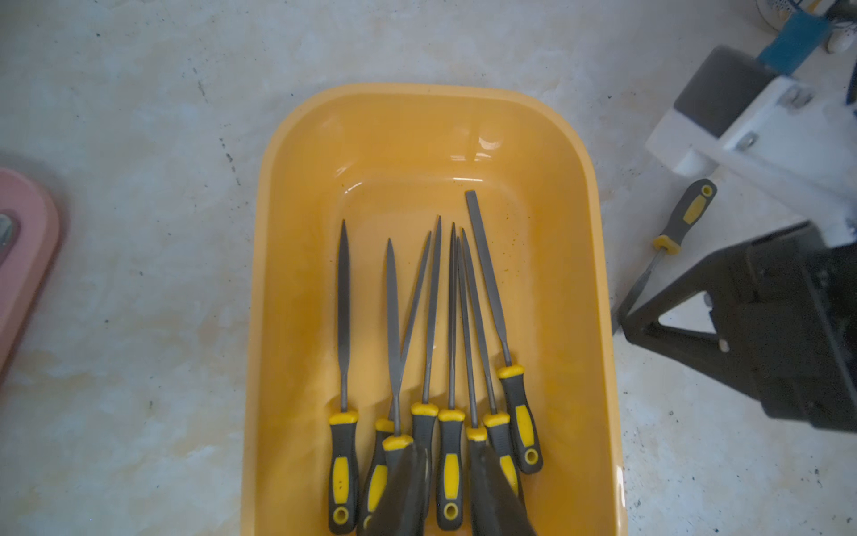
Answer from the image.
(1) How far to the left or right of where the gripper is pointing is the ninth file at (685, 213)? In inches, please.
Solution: right 7.1 inches
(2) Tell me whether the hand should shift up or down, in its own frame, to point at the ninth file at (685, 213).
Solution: up
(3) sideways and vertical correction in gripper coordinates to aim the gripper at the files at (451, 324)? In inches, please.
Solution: right 0.4 inches, down 0.9 inches
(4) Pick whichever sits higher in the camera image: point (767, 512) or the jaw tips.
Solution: the jaw tips
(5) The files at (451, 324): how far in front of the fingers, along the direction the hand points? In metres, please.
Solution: 0.098 metres
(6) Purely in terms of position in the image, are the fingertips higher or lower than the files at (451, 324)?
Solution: lower
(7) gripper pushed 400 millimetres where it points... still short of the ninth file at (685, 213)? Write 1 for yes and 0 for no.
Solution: 0
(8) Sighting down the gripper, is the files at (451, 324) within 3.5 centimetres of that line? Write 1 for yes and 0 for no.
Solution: 1
